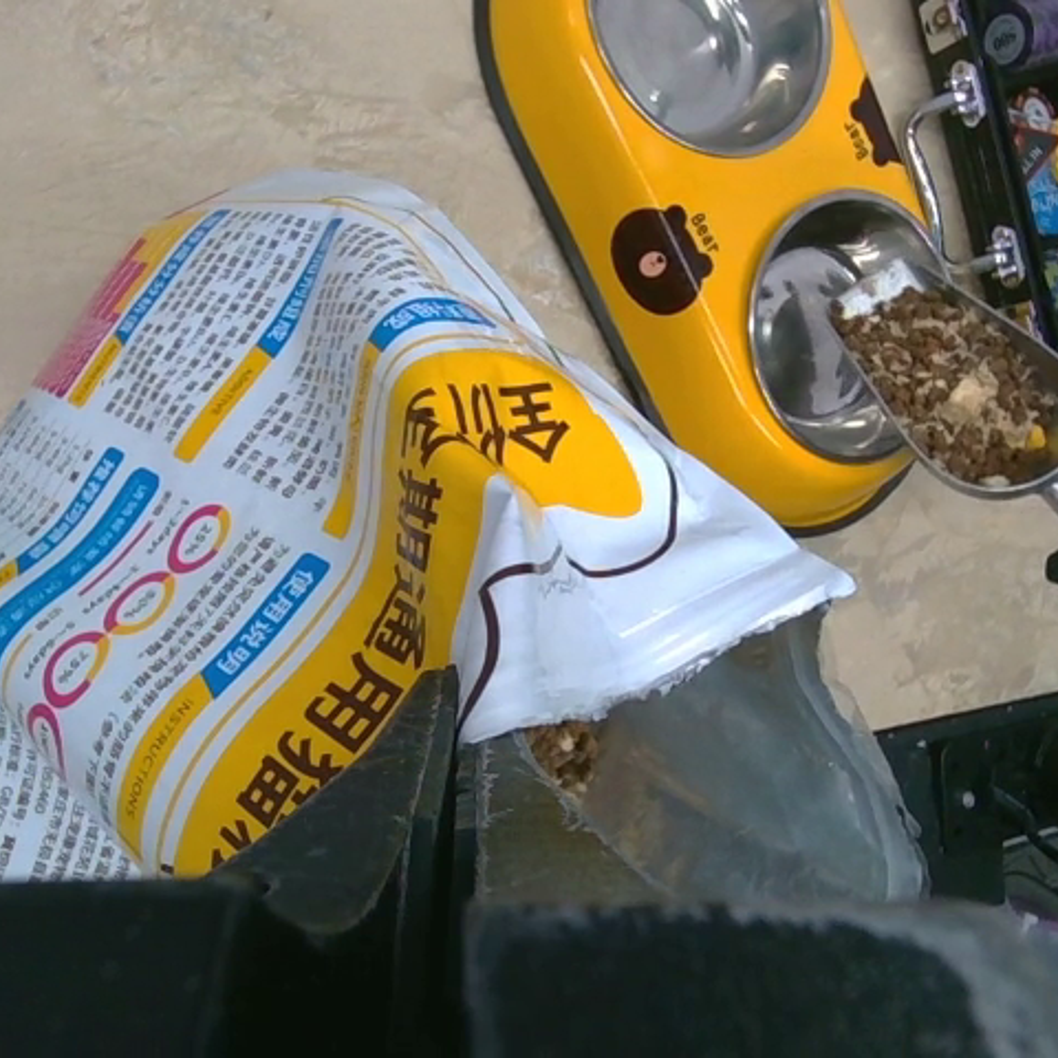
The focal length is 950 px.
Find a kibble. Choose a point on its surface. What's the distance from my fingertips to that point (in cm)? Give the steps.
Where the fingertips would meet: pixel (463, 693), depth ≈ 14.8 cm
Kibble: pixel (944, 364), depth ≈ 46.0 cm
Forward = object depth - fingertip depth = 46.0 - 14.8 = 31.2 cm
Right of the fingertips ≈ 21.7 cm
Down from the fingertips ≈ -10.8 cm
Straight-line distance = sqrt(forward^2 + right^2 + down^2) = sqrt(31.2^2 + 21.7^2 + (-10.8)^2) = 39.5 cm
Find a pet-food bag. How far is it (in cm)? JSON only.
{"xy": [309, 497], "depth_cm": 19.9}
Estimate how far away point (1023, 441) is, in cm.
44.6
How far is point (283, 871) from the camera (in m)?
0.08
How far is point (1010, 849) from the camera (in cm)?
58.6
